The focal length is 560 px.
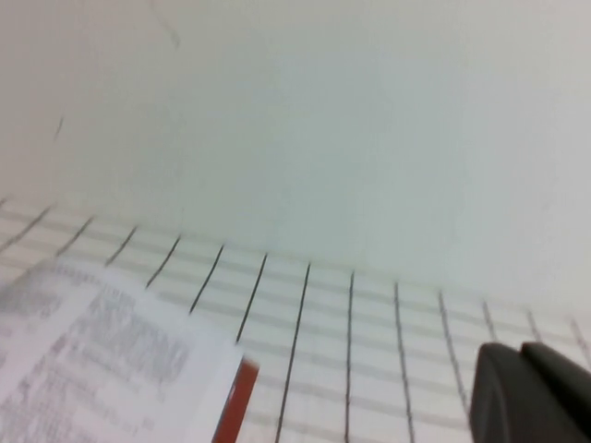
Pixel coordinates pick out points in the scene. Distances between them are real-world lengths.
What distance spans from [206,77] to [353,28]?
0.15 metres

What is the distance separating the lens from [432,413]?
44.2cm

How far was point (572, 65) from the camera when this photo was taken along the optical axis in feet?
1.60

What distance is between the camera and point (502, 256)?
1.927 ft

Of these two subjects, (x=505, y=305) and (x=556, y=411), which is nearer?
(x=556, y=411)

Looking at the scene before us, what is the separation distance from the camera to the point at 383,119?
20.97 inches

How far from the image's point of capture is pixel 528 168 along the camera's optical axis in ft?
1.76

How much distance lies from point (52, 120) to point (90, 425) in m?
0.35

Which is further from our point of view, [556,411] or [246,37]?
[246,37]

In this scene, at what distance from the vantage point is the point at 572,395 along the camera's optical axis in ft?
0.30

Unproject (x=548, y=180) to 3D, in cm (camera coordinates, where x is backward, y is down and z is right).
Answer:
(-54.1, -5.1, 24.4)

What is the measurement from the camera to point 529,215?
1.840ft

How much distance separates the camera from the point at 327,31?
0.50 metres

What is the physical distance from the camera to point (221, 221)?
1.990 feet

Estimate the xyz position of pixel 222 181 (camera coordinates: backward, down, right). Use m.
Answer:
(-0.587, -0.055, -0.075)

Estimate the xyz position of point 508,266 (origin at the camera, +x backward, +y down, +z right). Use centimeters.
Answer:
(-59.2, 3.4, 22.5)

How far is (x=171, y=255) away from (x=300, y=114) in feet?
0.64

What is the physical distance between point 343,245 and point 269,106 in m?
0.17

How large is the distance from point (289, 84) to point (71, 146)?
0.786 ft

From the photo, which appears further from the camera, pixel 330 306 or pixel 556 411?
pixel 330 306

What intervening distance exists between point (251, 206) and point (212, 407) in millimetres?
257
